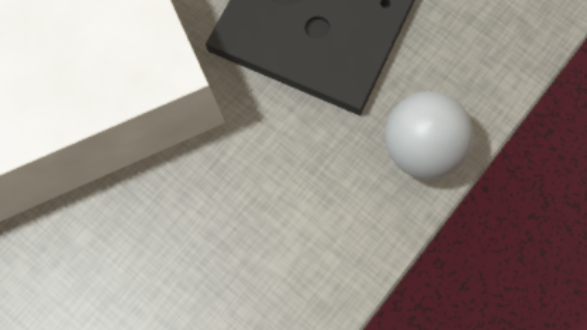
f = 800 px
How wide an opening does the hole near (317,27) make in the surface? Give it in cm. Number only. 2.1
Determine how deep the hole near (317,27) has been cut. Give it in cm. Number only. 0.6
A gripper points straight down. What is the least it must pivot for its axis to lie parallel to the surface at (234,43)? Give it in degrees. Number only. 90
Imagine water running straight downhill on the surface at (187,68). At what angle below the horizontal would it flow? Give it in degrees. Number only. 0
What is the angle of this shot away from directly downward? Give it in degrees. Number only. 17
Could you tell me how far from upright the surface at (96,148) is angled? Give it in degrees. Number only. 0
